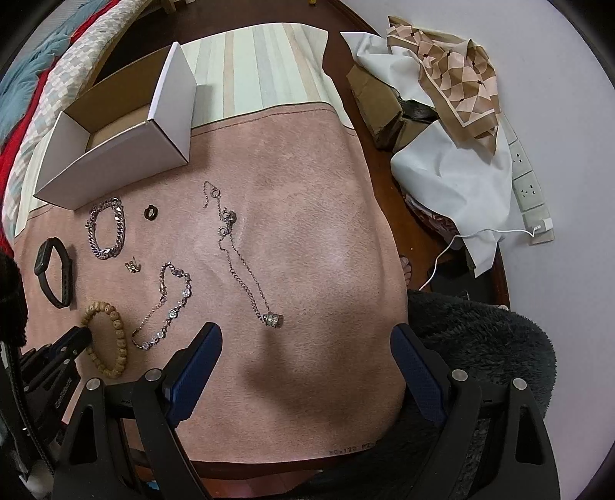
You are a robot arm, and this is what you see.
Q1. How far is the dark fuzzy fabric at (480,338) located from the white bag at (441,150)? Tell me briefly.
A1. They're about 0.524 metres apart.

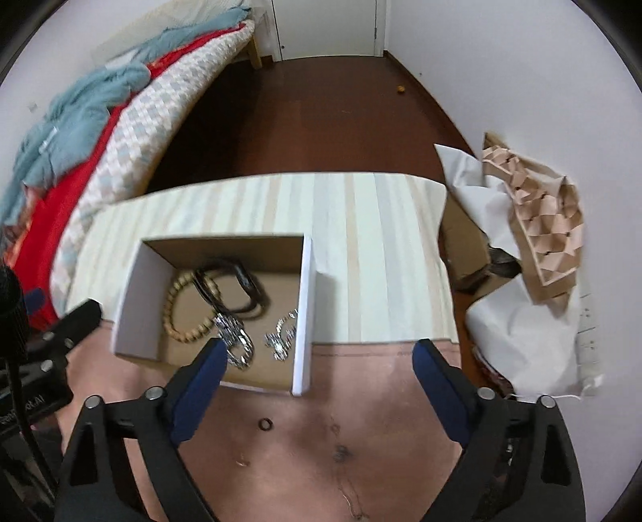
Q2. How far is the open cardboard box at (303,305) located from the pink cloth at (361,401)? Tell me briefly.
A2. They're about 0.112 metres apart.

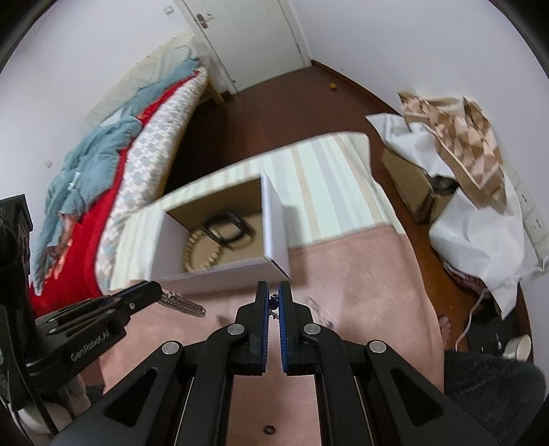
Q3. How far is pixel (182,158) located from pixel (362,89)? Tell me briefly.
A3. They're about 1.420 metres apart.

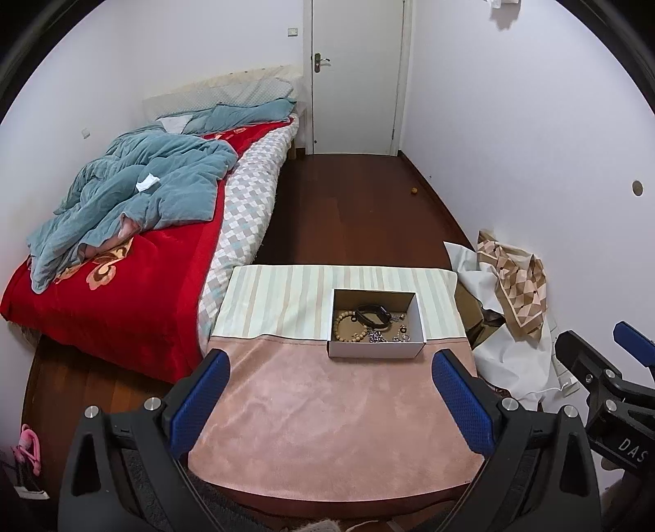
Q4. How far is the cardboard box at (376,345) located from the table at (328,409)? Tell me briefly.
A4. They're about 0.146 metres apart.

